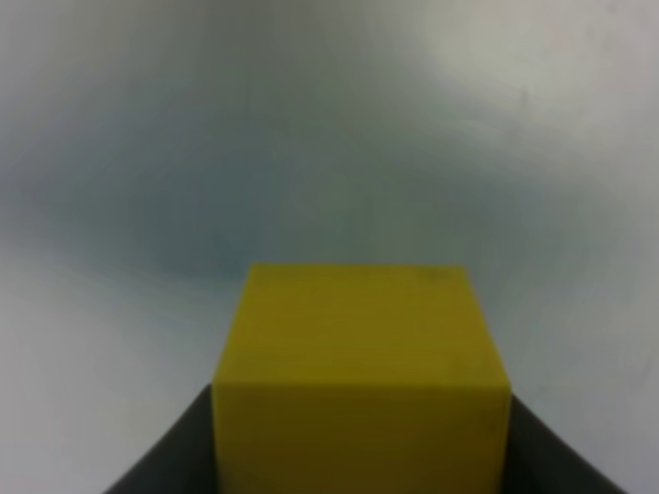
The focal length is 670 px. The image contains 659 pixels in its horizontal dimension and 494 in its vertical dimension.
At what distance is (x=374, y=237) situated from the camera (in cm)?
18.1

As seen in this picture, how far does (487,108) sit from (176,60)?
77 millimetres

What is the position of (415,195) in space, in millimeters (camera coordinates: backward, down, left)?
(-174, -13, -22)

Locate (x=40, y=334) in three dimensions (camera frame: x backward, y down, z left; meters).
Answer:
(-0.208, 0.027, 0.088)

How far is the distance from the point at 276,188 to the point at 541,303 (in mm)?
79

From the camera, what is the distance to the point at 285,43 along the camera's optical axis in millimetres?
161

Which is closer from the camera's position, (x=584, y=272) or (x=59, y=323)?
(x=584, y=272)

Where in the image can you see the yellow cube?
[361, 388]

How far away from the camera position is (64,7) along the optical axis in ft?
0.534

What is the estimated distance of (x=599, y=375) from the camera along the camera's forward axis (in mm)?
193

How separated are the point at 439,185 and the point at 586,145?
36mm

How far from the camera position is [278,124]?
17.0cm

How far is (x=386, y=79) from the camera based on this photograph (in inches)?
6.37

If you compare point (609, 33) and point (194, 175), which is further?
point (194, 175)

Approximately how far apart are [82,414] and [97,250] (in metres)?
0.061

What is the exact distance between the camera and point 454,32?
15.5 centimetres

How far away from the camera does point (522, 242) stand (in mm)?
177

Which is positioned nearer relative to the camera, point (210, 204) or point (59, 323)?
point (210, 204)
